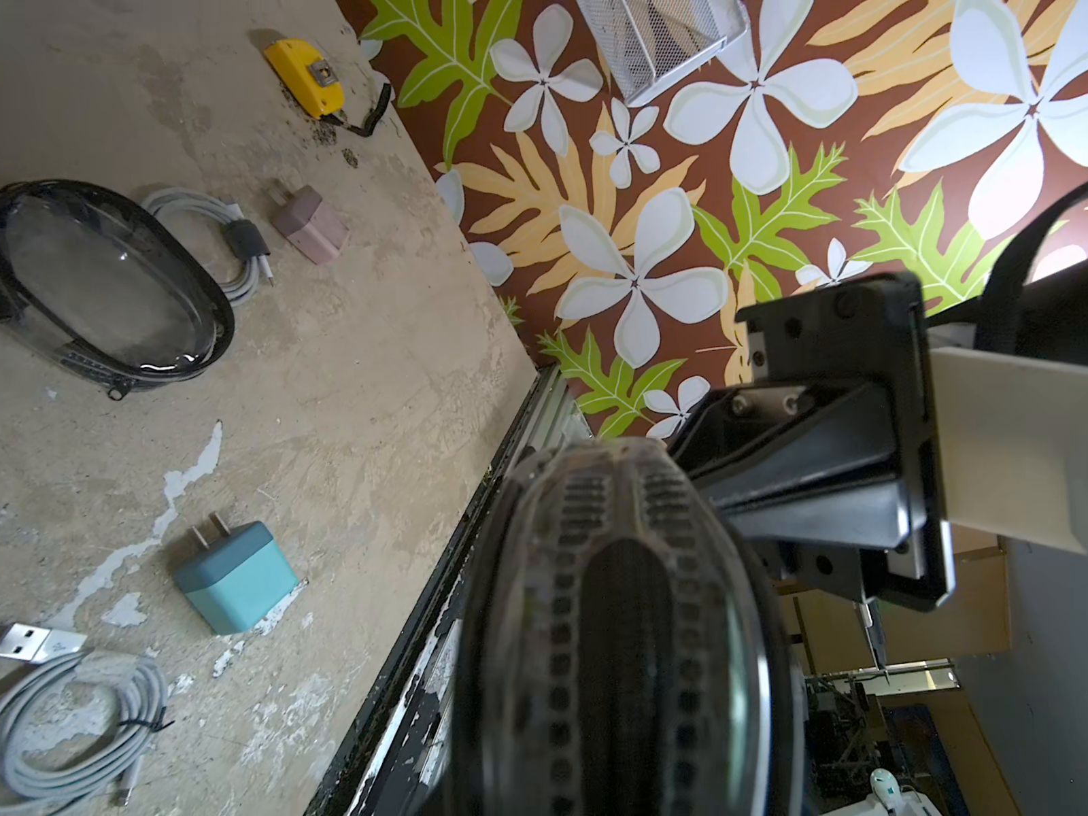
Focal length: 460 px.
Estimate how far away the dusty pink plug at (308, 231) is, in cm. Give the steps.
Actual size ≈ 4.3 cm
Edges: (293, 246), (332, 209)
Size in the image = √((332 − 293)² + (246 − 209)²) = 54 px
Distance from the camera = focal length × actual size / size in the image = 460 × 4.3 / 54 = 36.6 cm
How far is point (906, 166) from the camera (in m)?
0.574
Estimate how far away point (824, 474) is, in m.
0.124
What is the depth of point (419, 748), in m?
0.355
